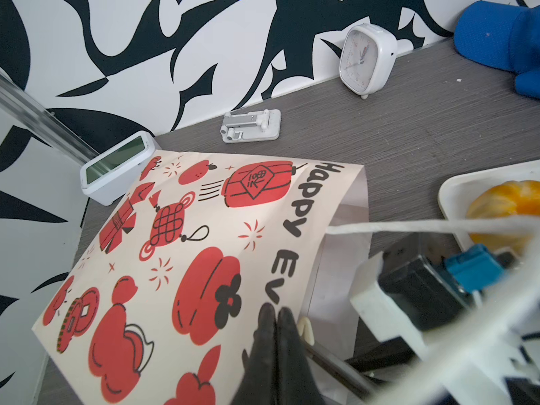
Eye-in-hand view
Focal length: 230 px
Q: From the camera's point of view, is the spot at (124, 349) or the spot at (98, 159) farther away? Tell me briefly.
A: The spot at (98, 159), I'd say.
Q: From the camera's point of view, is the spot at (194, 227) or the spot at (285, 118) farther away? Tell me briefly.
A: The spot at (285, 118), I'd say.
Q: From the camera's point of view, is the spot at (175, 326) or the spot at (14, 173) farther away? Tell me briefly.
A: The spot at (14, 173), I'd say.
Q: Give me the range from the camera to the spot at (68, 24). Tell me briefly.
A: About 34.7 centimetres.
Q: The spot at (194, 227) from the spot at (68, 24), distance? Answer in a sentence.
A: It comes to 41.2 centimetres.
Q: The spot at (98, 159) and the spot at (14, 173): distance? Tell me briefly.
A: Around 12.9 centimetres.
